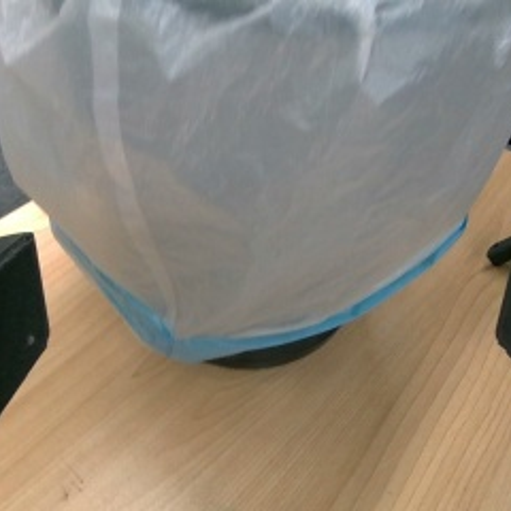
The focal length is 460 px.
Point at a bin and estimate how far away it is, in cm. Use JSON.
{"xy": [260, 160], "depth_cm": 13.9}
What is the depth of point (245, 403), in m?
0.333
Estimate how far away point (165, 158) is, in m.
0.142
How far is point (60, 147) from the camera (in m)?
0.159
